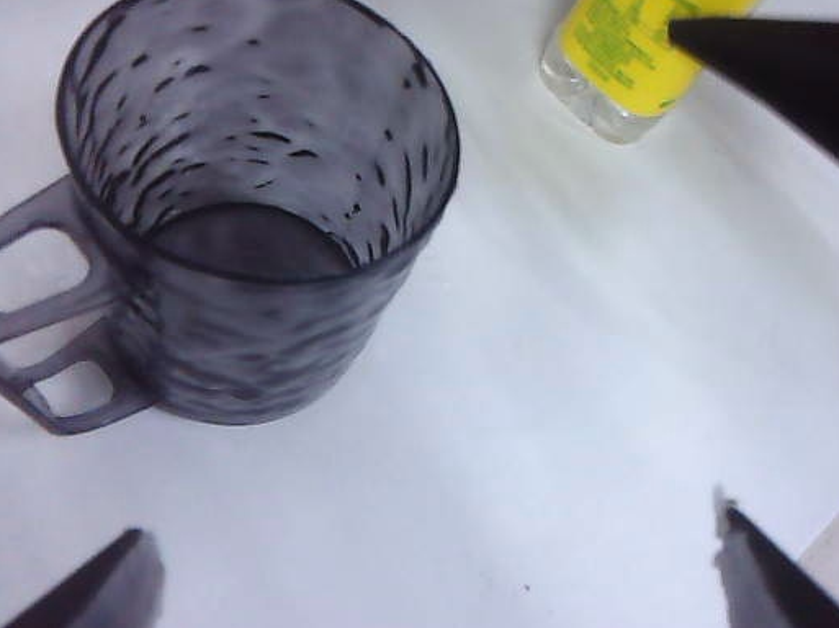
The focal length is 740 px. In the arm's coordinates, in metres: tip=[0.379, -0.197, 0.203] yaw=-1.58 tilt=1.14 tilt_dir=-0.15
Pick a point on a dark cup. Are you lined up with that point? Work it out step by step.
Dark cup: at (255, 195)
Spot straight below the gripper: below the picture
Error right in the picture ≈ -0.042 m
Error up in the picture ≈ 0.125 m
Picture right, in the arm's axes = (cos(yaw), sin(yaw)) = (cos(-1.58), sin(-1.58)) = (-0.009, -1.000)
Picture up, in the arm's axes = (-sin(yaw), cos(yaw)) = (1.000, -0.009)
Move = error right × picture right + error up × picture up = -0.042 × (-0.009, -1.000) + 0.125 × (1.000, -0.009) = (0.125, 0.041) m
New position = tip + move = (0.379, -0.197) + (0.125, 0.041) = (0.504, -0.156) m
Distance to move = √(0.125² + 0.041²) = 0.132 m
Lined up (within 0.02 m)? 0.132 ≥ 0.02, so no
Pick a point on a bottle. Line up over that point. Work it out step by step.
Bottle: at (664, 7)
Spot straight below the gripper: below the picture
Error right in the picture ≈ 0.078 m
Error up in the picture ≈ 0.195 m
Picture right, in the arm's axes = (cos(yaw), sin(yaw)) = (cos(-1.58), sin(-1.58)) = (-0.009, -1.000)
Picture up, in the arm's axes = (-sin(yaw), cos(yaw)) = (1.000, -0.009)
Move = error right × picture right + error up × picture up = 0.078 × (-0.009, -1.000) + 0.195 × (1.000, -0.009) = (0.194, -0.080) m
New position = tip + move = (0.379, -0.197) + (0.194, -0.080) = (0.573, -0.277) m
Distance to move = √(0.194² + (-0.080)²) = 0.210 m
Already lined up (within 0.02 m)? 0.210 ≥ 0.02, so no
